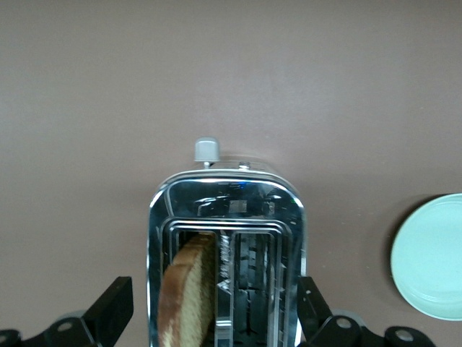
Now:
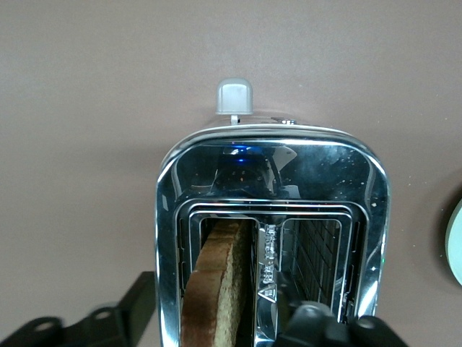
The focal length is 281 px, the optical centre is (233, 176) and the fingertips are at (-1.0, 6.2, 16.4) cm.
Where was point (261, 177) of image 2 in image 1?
[218, 204]
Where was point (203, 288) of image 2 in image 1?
[175, 275]
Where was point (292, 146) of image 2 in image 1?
[237, 183]
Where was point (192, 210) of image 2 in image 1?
[172, 226]
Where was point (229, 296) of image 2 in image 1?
[197, 288]
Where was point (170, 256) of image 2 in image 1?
[157, 258]
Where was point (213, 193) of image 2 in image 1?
[186, 214]
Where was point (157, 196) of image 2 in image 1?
[149, 216]
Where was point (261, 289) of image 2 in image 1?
[220, 283]
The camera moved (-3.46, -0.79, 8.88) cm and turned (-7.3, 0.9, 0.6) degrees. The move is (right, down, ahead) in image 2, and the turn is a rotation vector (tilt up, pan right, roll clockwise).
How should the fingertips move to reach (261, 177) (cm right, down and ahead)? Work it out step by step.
In image 1: (218, 204)
Lens distortion: small
Corrected for the turn = (218, 204) rotated by (7.3, -0.9, -0.6) degrees = (214, 168)
Disparity in x = 214 - 261 = -47 px
Pixels from centre = 214 - 233 = -19 px
Depth = (focal length × move right - pixels from centre × move ahead) / disparity = (281 × (-3.46) - (-19) × 8.88) / (-47) = (-972.26 - (-168.72)) / (-47) = -803.54 / (-47) = 17.1 cm
Right of the camera = (x - centre x) × depth / focal length = (261 - 233) × 17.1 / 281 = 1.7 cm
Down from the camera = (y - centre y) × depth / focal length = (177 - 176) × 17.1 / 281 = 0.1 cm
From the fingertips = (right, down, depth) - fingertips = (1.7, 0.1, 17.1) - (-1.0, 6.2, 16.4) = (2.7, -6.1, 0.7) cm
If I closed now, would that point be between the fingertips? no
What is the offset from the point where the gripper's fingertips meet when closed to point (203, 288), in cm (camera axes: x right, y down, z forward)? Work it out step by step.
In image 1: (175, 275)
Lens distortion: small
Corrected for the turn = (175, 275) rotated by (7.3, -0.9, -0.6) degrees = (173, 237)
Disparity in y = 237 - 288 = -51 px
Pixels from centre = 237 - 176 = 61 px
Depth = (focal length × move down - pixels from centre × move ahead) / disparity = (281 × (-0.79) - 61 × 8.88) / (-51) = (-221.99 - 541.68) / (-51) = -763.67 / (-51) = 15.0 cm
Right of the camera = (x - centre x) × depth / focal length = (203 - 233) × 15.0 / 281 = -1.6 cm
Down from the camera = (y - centre y) × depth / focal length = (288 - 176) × 15.0 / 281 = 6.0 cm
From the fingertips = (right, down, depth) - fingertips = (-1.6, 6.0, 15.0) - (-1.0, 6.2, 16.4) = (-0.6, -0.2, -1.4) cm
If I closed now, would that point be between the fingertips? yes
